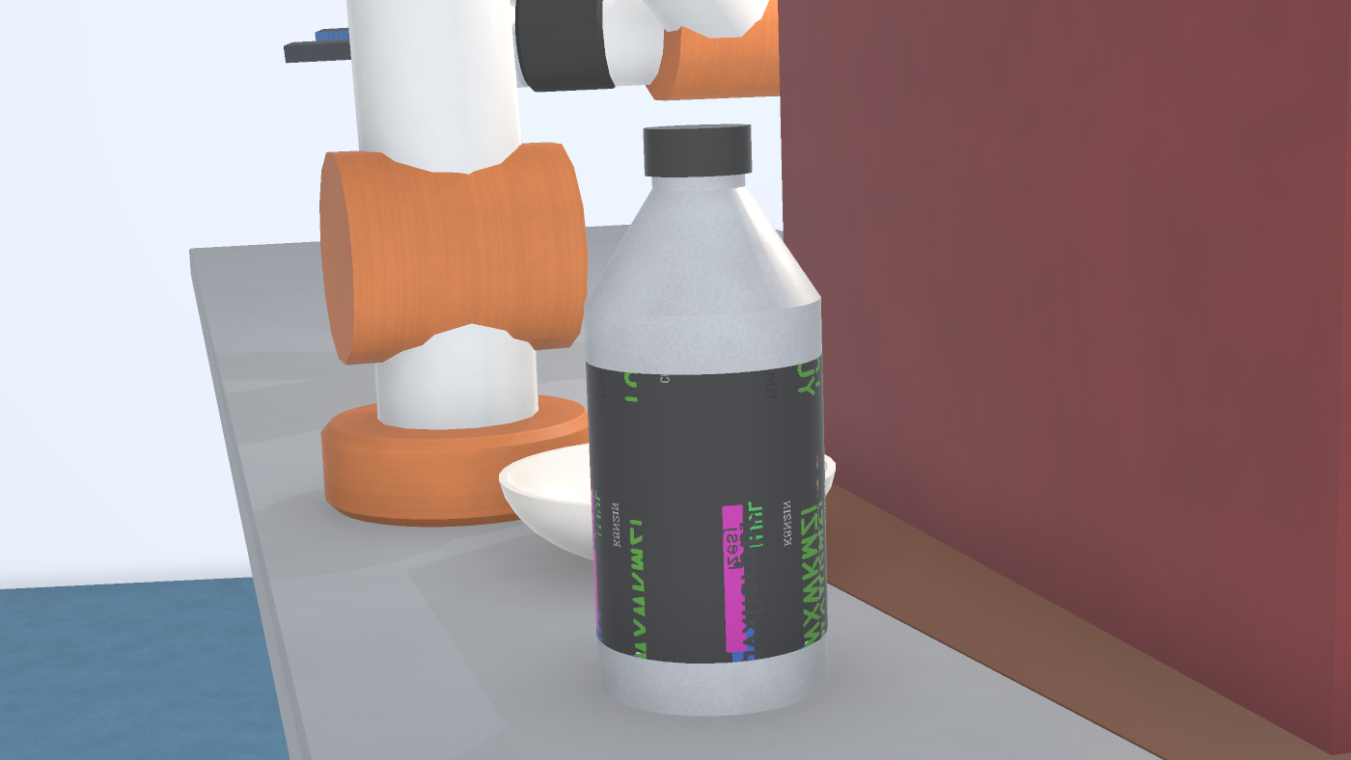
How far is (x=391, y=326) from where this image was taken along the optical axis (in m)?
0.758

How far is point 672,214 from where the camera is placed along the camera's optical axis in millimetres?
528

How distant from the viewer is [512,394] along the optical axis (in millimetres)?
784

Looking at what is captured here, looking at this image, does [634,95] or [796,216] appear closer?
[796,216]

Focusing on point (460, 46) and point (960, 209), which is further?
point (460, 46)

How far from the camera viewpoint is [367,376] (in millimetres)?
1137

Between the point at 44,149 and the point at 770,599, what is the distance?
3.341m

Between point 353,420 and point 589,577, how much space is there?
166 millimetres

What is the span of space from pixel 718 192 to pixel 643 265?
2.9 cm

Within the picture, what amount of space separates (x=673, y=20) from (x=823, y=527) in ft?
1.834

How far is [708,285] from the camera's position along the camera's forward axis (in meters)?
0.518

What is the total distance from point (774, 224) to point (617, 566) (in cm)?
321.6

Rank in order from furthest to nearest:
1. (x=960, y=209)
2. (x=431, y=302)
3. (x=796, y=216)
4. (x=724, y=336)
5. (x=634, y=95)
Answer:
(x=634, y=95) → (x=796, y=216) → (x=431, y=302) → (x=960, y=209) → (x=724, y=336)

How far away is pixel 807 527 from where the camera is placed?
53.8cm

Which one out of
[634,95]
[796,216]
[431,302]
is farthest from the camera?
[634,95]

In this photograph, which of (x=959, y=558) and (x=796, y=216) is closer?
(x=959, y=558)

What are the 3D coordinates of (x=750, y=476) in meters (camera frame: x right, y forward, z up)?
(0.020, 0.523, -0.026)

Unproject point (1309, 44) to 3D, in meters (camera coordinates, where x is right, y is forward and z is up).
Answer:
(0.154, 0.473, 0.081)

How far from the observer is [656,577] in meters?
0.529

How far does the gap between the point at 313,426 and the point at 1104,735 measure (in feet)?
1.848

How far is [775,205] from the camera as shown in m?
3.723

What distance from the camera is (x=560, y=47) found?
3.603 feet

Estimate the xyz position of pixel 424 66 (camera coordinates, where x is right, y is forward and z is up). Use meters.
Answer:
(-0.098, 0.762, 0.123)
